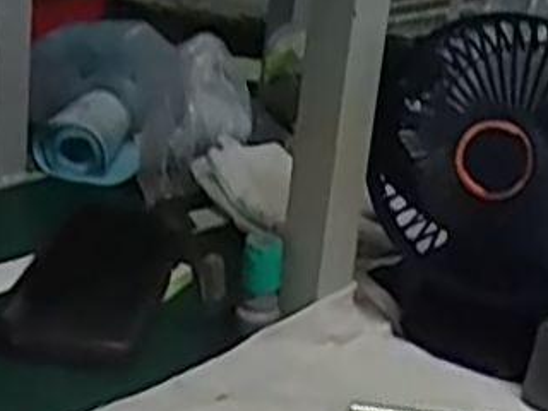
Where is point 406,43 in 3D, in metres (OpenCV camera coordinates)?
(0.072, -0.088, 0.601)

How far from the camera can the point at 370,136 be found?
61.5 centimetres

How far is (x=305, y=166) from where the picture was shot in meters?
0.61

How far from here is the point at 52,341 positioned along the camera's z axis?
1.852ft

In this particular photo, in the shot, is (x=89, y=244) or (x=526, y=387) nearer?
(x=526, y=387)

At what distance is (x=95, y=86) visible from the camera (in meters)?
0.92

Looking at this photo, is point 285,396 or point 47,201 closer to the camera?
point 285,396

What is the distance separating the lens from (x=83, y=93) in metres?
0.91

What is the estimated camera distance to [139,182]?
2.669ft

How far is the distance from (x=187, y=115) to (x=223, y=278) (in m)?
0.18

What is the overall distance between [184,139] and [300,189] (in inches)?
8.94

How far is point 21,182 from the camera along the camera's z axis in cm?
82.7

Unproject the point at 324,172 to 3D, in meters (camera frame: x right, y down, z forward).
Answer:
(0.028, -0.018, 0.606)

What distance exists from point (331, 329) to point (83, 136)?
12.28 inches

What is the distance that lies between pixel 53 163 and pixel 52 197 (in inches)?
2.04

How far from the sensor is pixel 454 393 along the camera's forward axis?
595 millimetres

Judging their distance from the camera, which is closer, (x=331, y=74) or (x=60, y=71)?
(x=331, y=74)

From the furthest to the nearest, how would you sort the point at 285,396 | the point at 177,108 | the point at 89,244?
the point at 177,108
the point at 89,244
the point at 285,396

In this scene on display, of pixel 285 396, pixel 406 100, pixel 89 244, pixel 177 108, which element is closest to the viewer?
pixel 285 396

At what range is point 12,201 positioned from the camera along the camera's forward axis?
81.1 cm

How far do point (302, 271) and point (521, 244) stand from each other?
4.98 inches

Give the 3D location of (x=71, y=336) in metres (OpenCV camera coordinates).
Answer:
(-0.106, 0.069, 0.572)

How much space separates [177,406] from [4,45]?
0.42 meters
